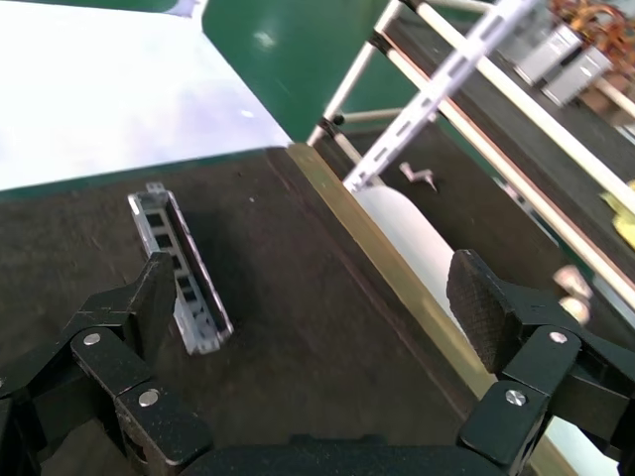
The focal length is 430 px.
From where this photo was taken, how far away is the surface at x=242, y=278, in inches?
It's 13.7 in away.
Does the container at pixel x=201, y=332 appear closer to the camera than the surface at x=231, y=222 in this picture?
yep
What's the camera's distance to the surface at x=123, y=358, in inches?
Its depth is about 3.7 in.
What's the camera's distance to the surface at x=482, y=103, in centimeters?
It's roughly 96.8 cm from the lens.
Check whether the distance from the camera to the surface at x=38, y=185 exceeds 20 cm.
yep
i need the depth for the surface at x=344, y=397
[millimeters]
Close to 340 mm.
